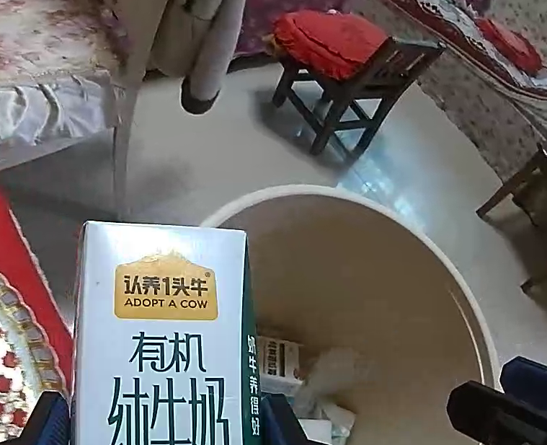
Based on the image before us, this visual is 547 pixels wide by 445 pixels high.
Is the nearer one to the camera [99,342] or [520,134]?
[99,342]

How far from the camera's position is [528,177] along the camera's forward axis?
1495 millimetres

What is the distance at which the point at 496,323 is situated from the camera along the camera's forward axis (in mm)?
1396

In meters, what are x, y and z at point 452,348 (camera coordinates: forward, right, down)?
(0.335, 0.151, 0.094)

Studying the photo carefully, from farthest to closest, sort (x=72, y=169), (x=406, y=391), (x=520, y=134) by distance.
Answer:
(x=520, y=134) → (x=72, y=169) → (x=406, y=391)

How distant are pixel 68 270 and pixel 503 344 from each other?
138.0 centimetres

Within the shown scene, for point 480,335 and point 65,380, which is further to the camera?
point 480,335

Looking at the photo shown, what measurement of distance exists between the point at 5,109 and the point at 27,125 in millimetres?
44

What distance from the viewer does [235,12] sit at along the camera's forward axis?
609 millimetres

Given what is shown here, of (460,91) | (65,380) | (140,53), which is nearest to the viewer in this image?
(65,380)

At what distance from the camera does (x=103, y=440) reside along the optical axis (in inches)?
3.34

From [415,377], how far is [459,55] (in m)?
1.90

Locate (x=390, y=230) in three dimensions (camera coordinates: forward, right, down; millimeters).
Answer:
(341, 92, 4)

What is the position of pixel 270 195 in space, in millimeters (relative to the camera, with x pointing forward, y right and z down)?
(298, -2, -18)

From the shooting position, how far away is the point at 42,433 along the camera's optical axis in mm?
80

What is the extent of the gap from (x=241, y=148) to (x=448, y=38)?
48.92 inches

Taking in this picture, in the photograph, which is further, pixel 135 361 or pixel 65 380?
pixel 65 380

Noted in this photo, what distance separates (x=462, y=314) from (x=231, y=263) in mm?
272

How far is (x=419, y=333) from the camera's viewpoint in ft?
1.20

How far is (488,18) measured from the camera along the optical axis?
1958mm

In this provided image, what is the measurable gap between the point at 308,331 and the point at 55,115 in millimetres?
499

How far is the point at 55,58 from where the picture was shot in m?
0.65

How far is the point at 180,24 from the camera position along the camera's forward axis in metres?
0.63
